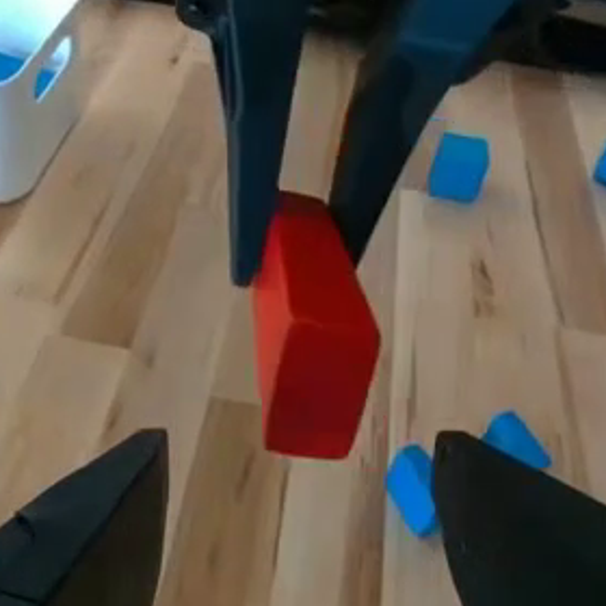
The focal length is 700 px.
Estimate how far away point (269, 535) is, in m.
0.30
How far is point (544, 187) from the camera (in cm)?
47.5
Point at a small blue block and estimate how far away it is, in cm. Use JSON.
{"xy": [410, 470], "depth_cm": 29.5}
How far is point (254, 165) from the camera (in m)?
0.14
